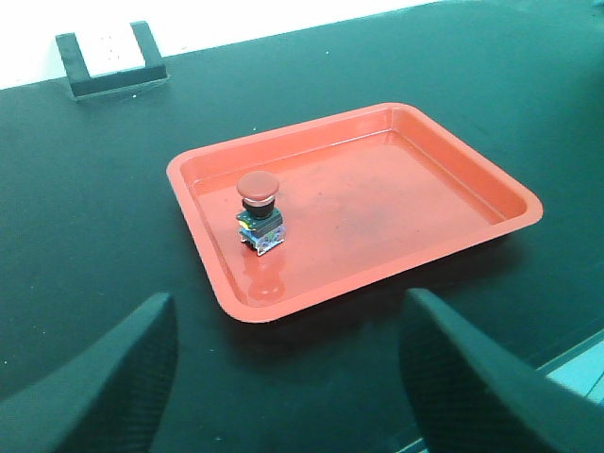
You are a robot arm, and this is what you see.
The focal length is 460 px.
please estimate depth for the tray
about 52.1 centimeters
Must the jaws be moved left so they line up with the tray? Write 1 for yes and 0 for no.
0
